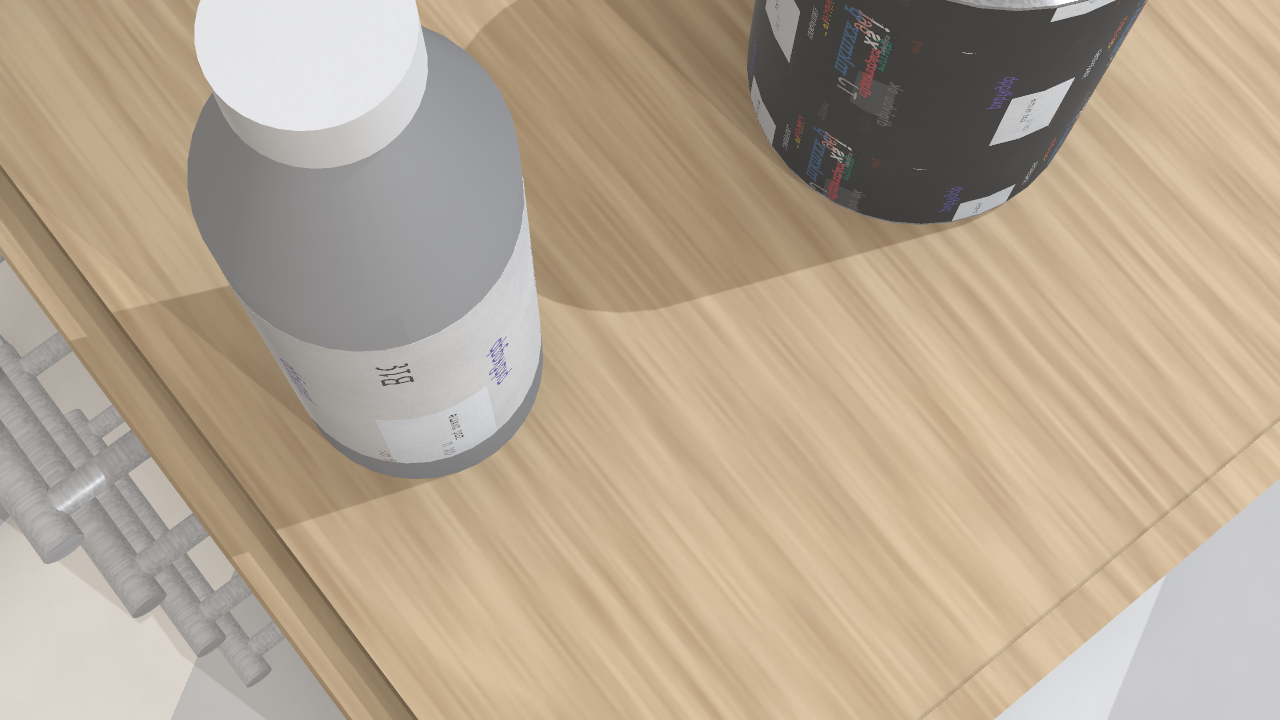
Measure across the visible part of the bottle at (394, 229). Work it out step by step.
Actual size ≈ 5.1 cm
Edges: (210, 251), (527, 214)
Size in the image = sqrt((527 - 210)^2 + (251 - 214)^2) = 319 px
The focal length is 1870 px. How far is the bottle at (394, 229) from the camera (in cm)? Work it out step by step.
Distance from the camera = focal length * actual size / size in the image = 1870 * 5.1 / 319 = 29.9 cm
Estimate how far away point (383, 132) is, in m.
0.255
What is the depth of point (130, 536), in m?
0.601
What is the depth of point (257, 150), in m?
0.258
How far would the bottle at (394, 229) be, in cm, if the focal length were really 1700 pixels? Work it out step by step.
Distance from the camera = focal length * actual size / size in the image = 1700 * 5.1 / 319 = 27.2 cm
